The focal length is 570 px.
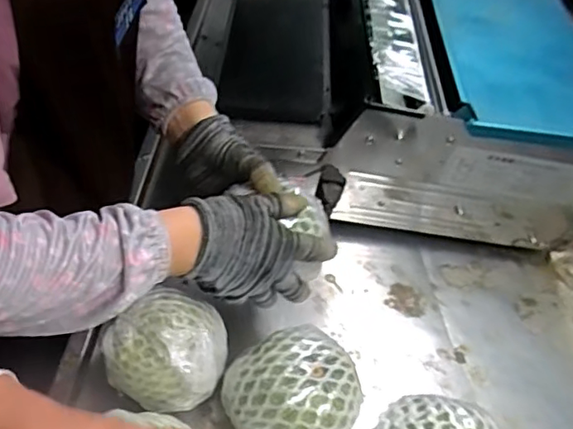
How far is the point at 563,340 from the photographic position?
648 mm

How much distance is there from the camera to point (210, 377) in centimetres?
46.2

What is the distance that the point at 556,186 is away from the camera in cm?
66.1

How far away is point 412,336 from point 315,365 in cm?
20.0

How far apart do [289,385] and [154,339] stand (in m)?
0.116

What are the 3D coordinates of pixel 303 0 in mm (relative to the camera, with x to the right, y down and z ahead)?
(15, -311, 890)

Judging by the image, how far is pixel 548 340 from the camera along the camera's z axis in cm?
64.6

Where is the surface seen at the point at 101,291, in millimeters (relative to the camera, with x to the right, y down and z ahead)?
(-131, 55, 380)

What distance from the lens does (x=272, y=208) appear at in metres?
0.478

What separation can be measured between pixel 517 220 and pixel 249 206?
43.6 cm

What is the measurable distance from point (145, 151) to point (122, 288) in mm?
373

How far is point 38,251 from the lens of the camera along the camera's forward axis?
345 mm

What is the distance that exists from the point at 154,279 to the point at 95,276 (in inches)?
2.01

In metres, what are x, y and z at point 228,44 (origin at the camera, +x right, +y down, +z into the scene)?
(-0.086, -0.229, 0.797)

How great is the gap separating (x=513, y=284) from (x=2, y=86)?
575 millimetres

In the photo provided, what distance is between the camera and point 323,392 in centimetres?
44.2

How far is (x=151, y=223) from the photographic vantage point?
0.399 meters

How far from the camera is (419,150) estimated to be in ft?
2.072
